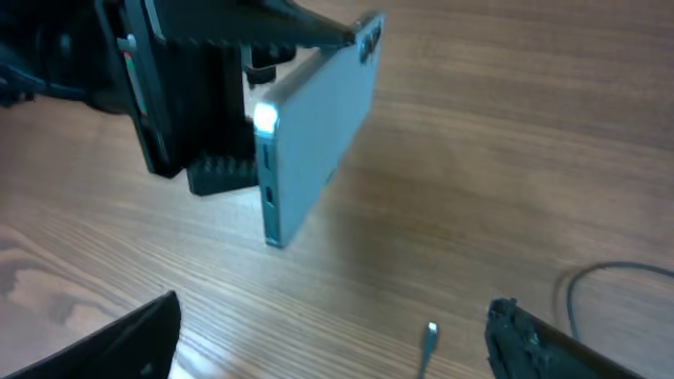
Pixel [613, 339] appears at a camera distance of 0.338 m.
In the real scene, pixel [20, 135] and pixel [293, 200] are separated by 0.694 m, point to point.
Out of pixel [20, 135] and pixel [503, 170], closest to the camera is pixel [503, 170].
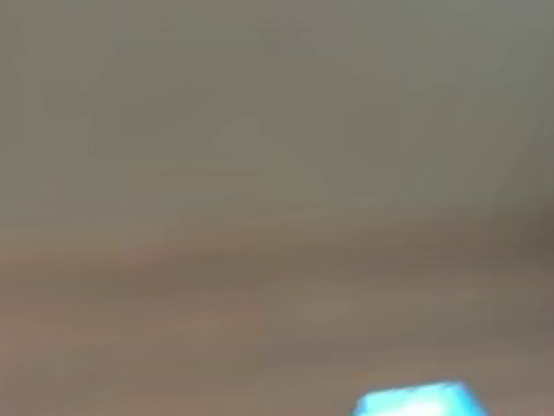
Pixel [214, 381] appears at a camera distance of 0.450 m.
In the real scene, pixel [295, 351] and pixel [196, 353] are separated by 0.067 m, point to point.
Out of pixel [295, 351] and pixel [80, 225], closest to the camera is pixel [295, 351].
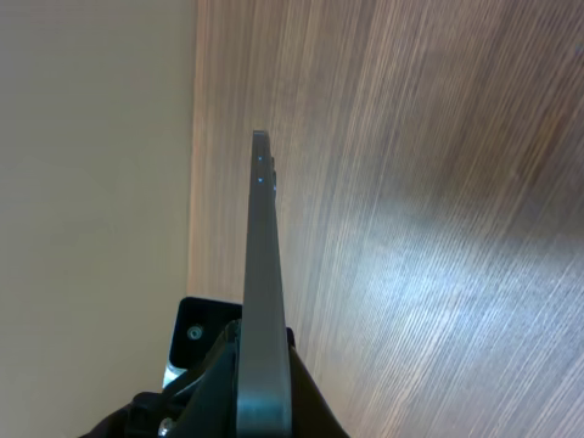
Pixel [344, 293] appears at a camera distance of 0.442 m.
In the real scene, pixel [344, 293] and pixel [456, 105] are separated by 0.225 m, point to point.
Out of pixel [262, 416] and pixel [456, 105], closest to the camera is pixel [262, 416].
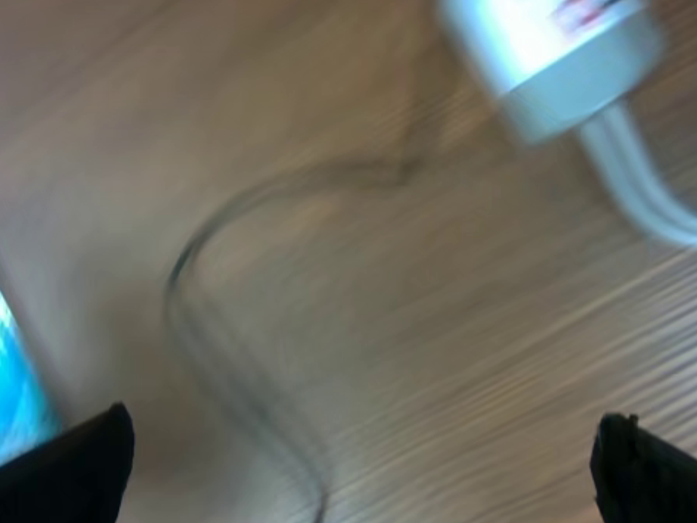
Pixel [2, 234] appears at a camera distance of 0.308 m.
In the real scene, pixel [565, 204] and pixel [252, 255] are separated by 0.181 m, point to point.
Out of pixel [643, 467] and pixel [207, 344], closest to the camera is pixel [643, 467].
